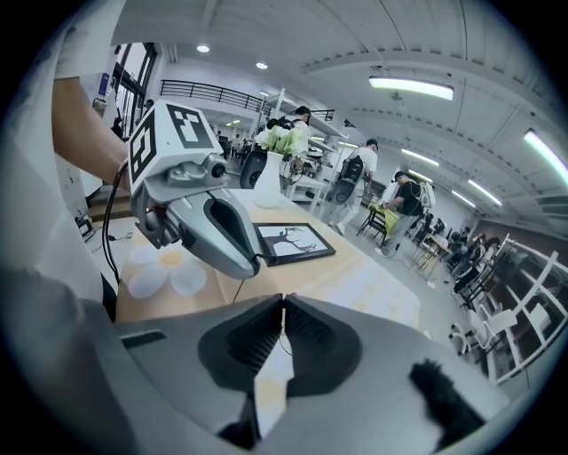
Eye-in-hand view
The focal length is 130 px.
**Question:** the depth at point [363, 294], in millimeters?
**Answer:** Roughly 260mm from the viewpoint.

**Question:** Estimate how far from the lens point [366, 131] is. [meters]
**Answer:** That's 3.751m.

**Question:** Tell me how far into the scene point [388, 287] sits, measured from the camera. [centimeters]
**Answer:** Roughly 29.5cm from the viewpoint.

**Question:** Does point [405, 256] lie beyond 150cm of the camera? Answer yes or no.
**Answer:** yes

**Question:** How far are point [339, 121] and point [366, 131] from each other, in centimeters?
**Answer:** Somewhere around 170.1cm.

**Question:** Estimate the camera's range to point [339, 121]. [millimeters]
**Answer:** About 2936mm.

